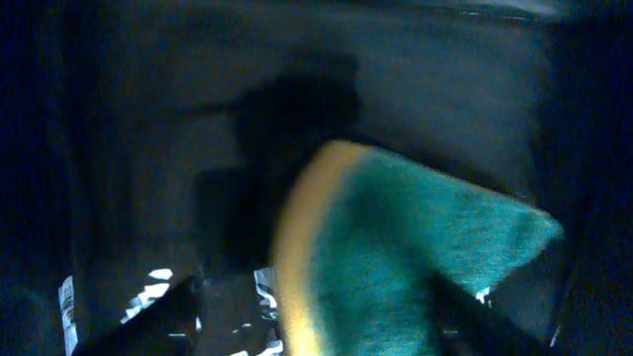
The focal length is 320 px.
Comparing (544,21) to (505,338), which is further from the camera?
(544,21)

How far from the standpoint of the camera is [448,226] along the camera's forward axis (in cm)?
10.9

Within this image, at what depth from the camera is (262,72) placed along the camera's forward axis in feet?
0.325

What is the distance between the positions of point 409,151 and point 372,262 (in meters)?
0.039

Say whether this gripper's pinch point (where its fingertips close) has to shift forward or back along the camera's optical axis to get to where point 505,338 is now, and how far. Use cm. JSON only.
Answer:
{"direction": "back", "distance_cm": 2.9}

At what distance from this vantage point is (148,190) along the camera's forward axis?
105mm

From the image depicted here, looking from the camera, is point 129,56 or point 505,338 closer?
point 505,338

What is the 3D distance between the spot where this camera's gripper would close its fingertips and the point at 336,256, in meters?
0.015

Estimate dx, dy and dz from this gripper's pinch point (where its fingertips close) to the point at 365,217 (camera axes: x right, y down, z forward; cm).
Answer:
(1.7, -2.1, 1.0)

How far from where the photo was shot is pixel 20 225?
10.0 centimetres

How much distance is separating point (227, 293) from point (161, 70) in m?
0.077

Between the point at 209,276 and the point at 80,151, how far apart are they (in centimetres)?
5.8

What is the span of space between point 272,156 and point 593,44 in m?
0.111

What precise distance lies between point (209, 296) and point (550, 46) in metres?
0.143

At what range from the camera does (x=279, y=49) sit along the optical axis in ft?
0.320

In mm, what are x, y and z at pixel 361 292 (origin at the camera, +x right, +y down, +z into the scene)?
(15, 38, 108)

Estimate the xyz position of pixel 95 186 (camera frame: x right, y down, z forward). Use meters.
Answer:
(-0.072, 0.002, 0.103)

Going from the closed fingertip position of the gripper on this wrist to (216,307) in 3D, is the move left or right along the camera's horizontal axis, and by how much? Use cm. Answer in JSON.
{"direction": "left", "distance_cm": 3.5}

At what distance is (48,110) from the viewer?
97 millimetres

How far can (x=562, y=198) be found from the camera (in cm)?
11.5

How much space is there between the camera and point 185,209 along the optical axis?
108 mm

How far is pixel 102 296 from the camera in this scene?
11.0 cm

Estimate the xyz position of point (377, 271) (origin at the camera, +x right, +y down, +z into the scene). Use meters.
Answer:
(0.020, 0.031, 0.108)

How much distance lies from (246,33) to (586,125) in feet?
0.385

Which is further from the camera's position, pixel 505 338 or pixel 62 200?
pixel 62 200
